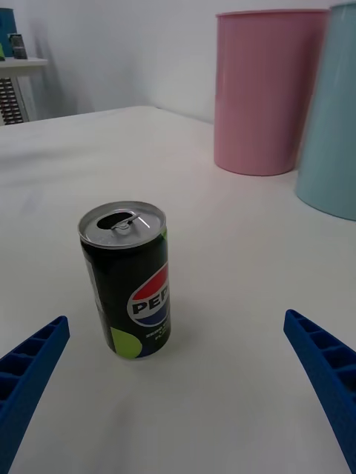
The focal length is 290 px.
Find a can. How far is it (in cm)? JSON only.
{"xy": [126, 255], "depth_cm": 15.7}
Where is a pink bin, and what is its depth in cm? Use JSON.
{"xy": [265, 76], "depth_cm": 40.2}
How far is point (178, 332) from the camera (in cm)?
23.3
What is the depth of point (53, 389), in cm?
19.5
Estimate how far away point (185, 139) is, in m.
0.68
